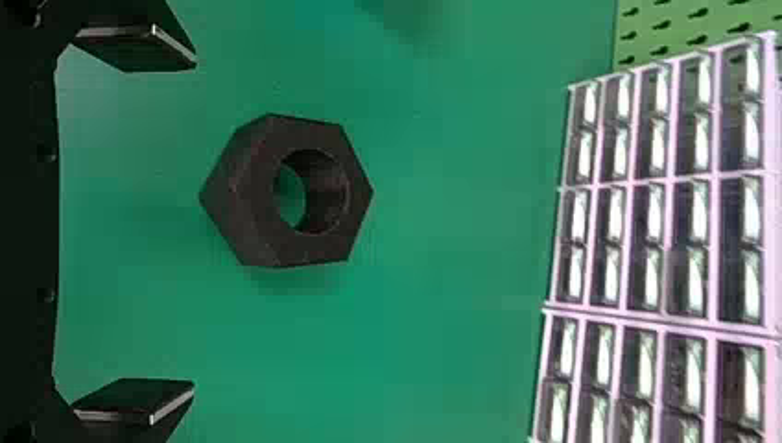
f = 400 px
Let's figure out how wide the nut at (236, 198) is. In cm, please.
About 10.1 cm.

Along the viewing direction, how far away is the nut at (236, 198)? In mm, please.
About 202 mm.

